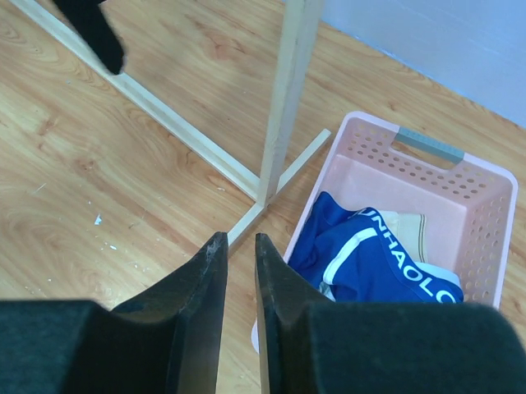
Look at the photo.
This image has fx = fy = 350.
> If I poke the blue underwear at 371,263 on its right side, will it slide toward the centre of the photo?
yes
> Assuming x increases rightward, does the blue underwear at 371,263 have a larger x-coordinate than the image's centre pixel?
yes
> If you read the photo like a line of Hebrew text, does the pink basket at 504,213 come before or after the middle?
before
